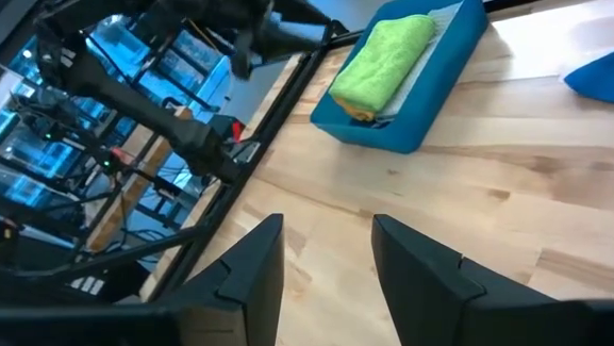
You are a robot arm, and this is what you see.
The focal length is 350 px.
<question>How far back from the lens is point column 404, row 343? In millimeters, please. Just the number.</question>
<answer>85</answer>
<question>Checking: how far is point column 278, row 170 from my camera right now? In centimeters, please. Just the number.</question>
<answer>69</answer>
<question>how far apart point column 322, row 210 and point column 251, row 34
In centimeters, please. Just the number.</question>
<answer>27</answer>
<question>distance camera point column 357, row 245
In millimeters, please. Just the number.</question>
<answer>443</answer>
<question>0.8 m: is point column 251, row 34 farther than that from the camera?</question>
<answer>No.</answer>
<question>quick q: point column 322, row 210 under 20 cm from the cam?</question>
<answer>No.</answer>
